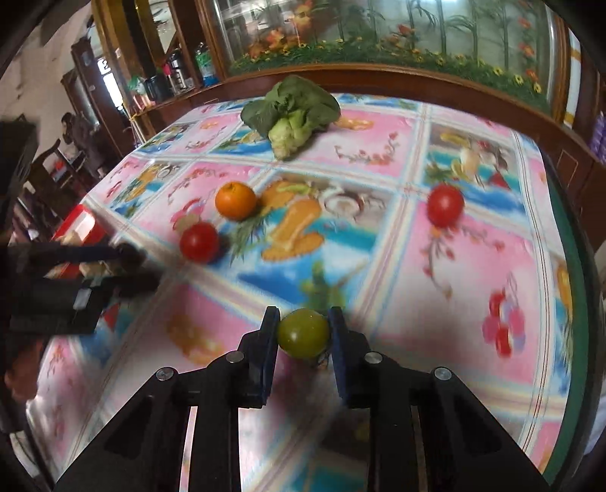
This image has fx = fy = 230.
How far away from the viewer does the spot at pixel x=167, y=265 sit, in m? 0.174
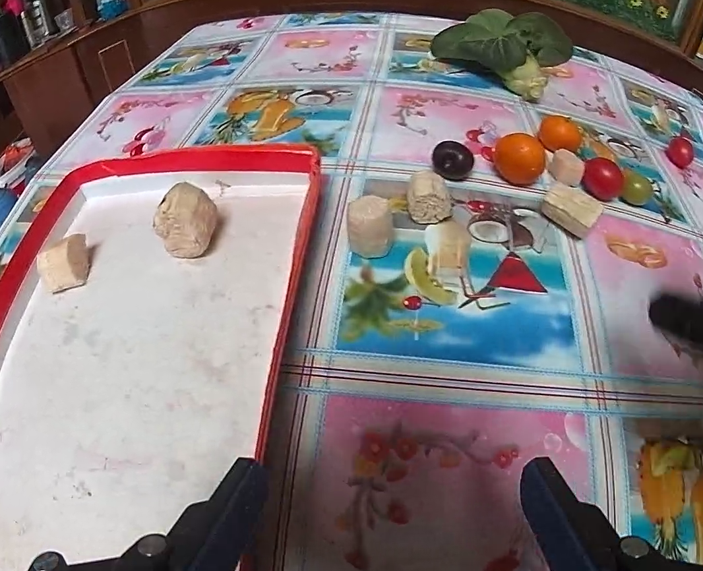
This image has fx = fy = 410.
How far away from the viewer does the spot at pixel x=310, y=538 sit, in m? 0.132
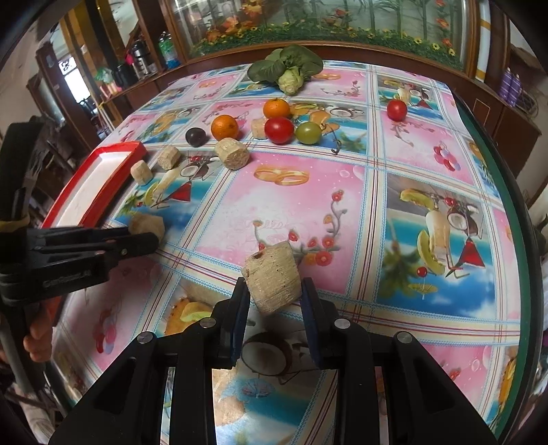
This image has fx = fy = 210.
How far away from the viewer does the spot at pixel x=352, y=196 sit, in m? 0.167
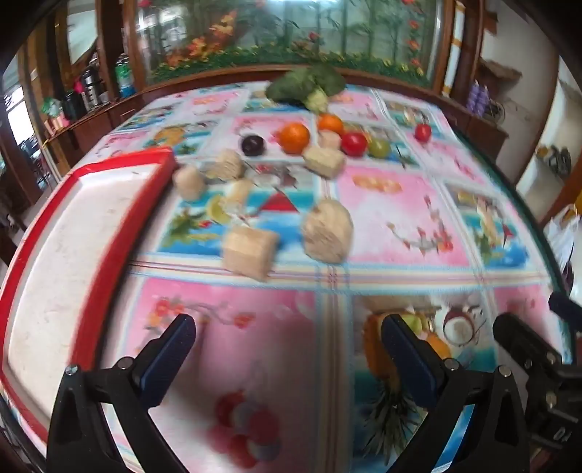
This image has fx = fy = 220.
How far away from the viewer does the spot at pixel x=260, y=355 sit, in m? 0.112
